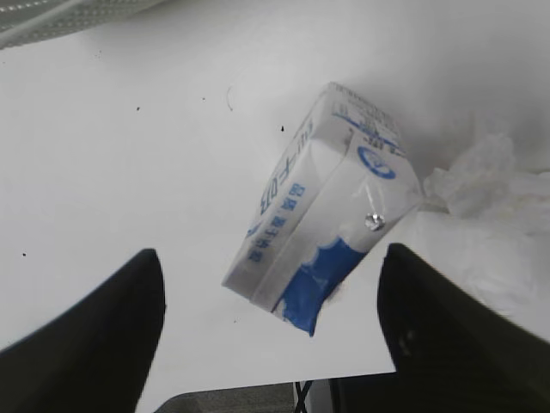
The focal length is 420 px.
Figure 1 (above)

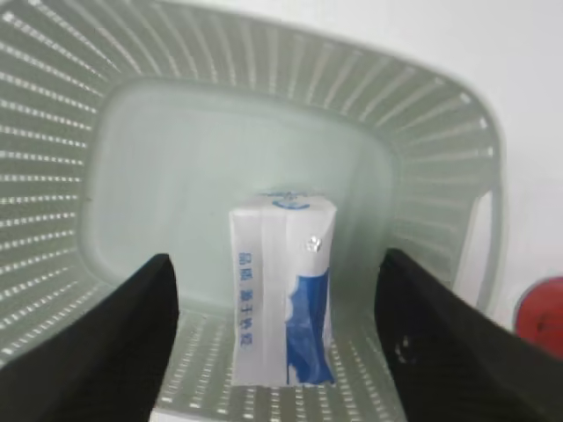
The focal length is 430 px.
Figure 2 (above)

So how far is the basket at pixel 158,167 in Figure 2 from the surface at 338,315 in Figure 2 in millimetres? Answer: Somewhere around 137 mm.
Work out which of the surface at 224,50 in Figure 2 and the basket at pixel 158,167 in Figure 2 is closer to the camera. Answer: The surface at 224,50 in Figure 2, it seems.
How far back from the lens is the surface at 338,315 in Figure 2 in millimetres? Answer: Roughly 257 mm from the viewpoint.
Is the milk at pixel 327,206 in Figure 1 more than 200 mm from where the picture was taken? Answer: No
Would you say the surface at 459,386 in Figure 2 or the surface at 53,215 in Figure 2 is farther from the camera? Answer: The more distant is the surface at 53,215 in Figure 2.
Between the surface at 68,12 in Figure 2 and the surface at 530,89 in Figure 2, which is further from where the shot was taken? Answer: It's the surface at 530,89 in Figure 2.
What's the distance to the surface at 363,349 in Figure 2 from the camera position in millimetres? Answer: Close to 231 mm.
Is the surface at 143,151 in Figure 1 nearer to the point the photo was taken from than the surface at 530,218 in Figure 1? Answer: No
